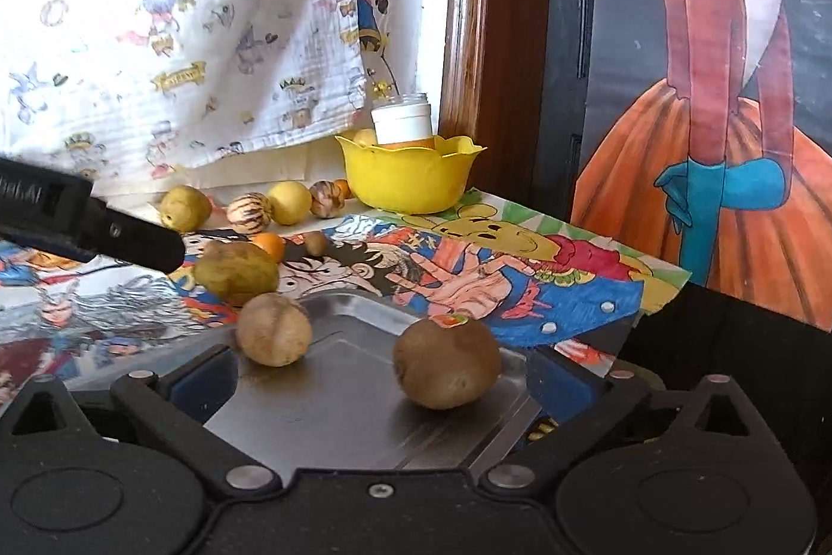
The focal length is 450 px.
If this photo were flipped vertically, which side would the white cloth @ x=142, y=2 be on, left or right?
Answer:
left
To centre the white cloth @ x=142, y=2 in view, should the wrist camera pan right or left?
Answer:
left
